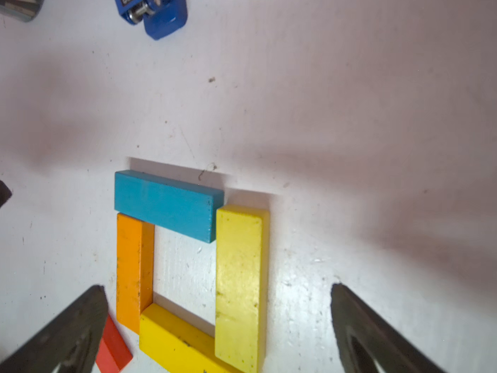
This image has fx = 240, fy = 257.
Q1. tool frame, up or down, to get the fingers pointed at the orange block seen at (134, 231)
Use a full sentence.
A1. For pointing at the orange block seen at (134, 231), the required vertical shift in the tool frame is down.

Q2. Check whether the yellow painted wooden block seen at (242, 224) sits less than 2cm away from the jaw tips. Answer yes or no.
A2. no

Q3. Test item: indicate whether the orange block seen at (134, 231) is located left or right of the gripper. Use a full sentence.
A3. The side of the gripper that the orange block seen at (134, 231) is on is the left.

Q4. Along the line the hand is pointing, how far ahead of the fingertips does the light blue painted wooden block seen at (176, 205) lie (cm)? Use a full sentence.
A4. The along-axis distance from the fingertips to the light blue painted wooden block seen at (176, 205) works out to 6.7cm.

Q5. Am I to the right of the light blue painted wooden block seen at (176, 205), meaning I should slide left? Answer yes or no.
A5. yes

